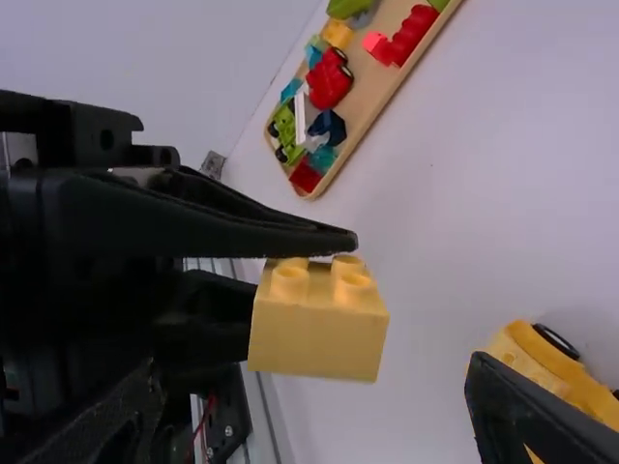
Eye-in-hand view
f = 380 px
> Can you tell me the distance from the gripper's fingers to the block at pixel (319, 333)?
1.2 cm
